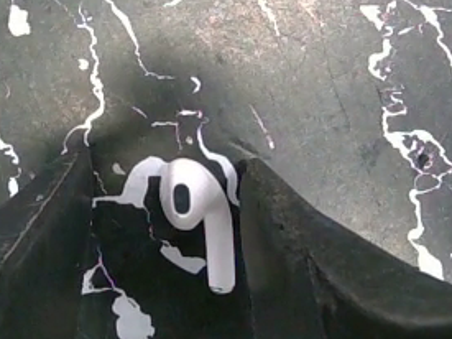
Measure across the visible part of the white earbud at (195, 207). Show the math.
Actual size ≈ 3.3 cm
Edges: (174, 160), (233, 289)
Size in the image = √((233 - 174)² + (289 - 160)²) = 142 px
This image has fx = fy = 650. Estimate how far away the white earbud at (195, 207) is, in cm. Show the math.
Depth = focal length × actual size / size in the image = 650 × 3.3 / 142 = 15.1 cm
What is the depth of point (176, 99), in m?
0.15
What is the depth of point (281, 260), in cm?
8.6
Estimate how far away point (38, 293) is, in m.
0.09
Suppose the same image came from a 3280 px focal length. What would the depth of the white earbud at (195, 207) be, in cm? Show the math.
Depth = focal length × actual size / size in the image = 3280 × 3.3 / 142 = 76.2 cm
